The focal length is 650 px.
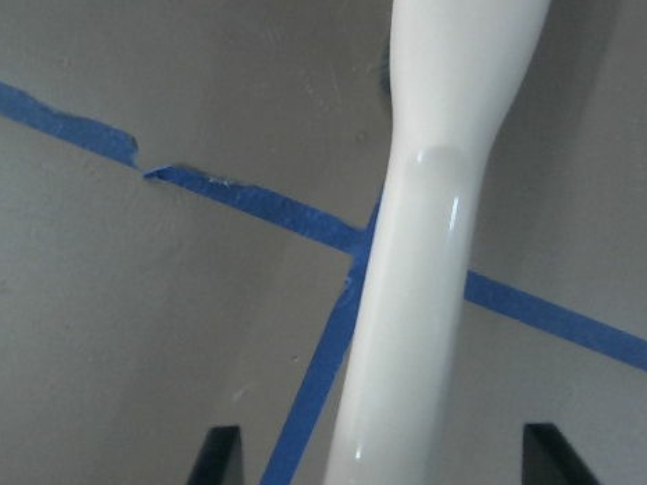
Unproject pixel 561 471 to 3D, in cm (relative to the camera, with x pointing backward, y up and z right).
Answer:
(-12.7, -4.5, 4.7)

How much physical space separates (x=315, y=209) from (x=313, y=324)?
3.9cm

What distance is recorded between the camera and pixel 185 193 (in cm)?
21.0

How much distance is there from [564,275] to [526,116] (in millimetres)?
54

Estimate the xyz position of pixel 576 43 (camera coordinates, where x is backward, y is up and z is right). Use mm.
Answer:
(-202, 63, 80)

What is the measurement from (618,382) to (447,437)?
6.1 centimetres

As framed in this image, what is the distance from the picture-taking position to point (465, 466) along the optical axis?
22.5 cm

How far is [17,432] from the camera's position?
22.4cm

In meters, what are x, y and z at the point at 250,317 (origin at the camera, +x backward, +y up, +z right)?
(-0.217, -0.025, -0.024)

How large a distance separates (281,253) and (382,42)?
0.247ft

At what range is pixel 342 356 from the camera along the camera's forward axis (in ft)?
0.718

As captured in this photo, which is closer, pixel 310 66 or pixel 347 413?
pixel 347 413

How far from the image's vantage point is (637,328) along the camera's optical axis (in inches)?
8.52

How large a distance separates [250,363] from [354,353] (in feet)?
0.248

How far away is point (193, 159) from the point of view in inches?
8.21

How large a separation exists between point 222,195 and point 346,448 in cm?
9.6

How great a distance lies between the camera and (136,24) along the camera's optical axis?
0.662ft

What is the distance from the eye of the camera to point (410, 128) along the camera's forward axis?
6.03 inches

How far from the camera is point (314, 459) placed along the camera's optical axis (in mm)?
225

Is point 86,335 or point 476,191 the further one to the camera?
point 86,335
